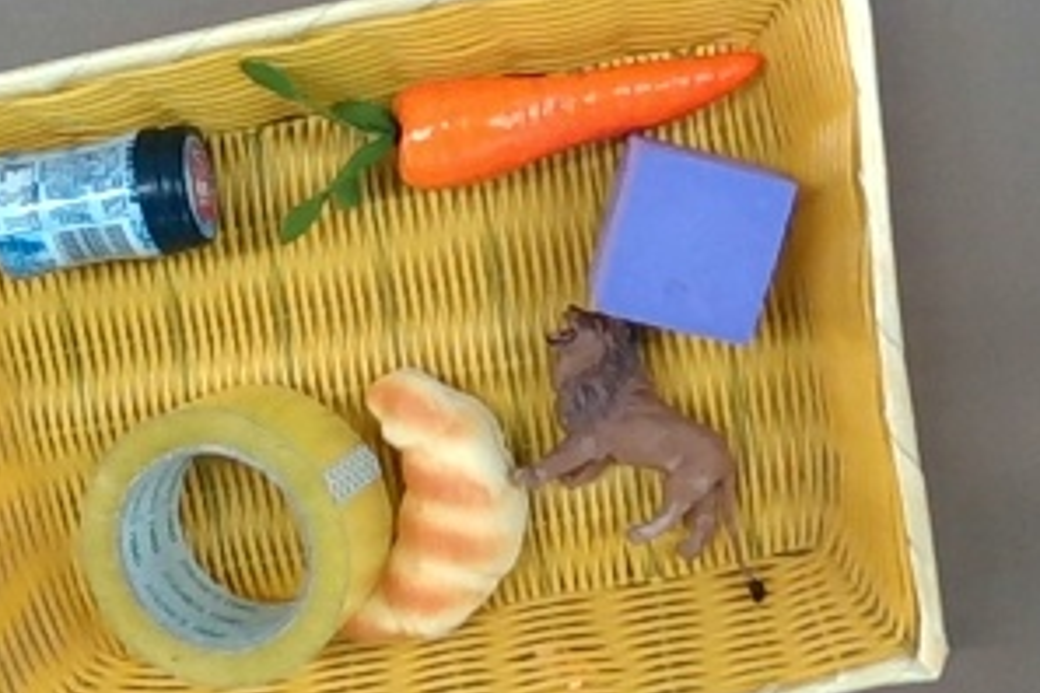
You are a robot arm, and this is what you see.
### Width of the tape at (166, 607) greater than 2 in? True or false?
True.

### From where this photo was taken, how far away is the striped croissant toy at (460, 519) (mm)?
534 mm.

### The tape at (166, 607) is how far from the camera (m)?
0.533 m.

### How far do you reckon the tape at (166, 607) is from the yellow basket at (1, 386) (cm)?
11.8 cm.

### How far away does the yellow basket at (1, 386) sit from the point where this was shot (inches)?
22.0 in.

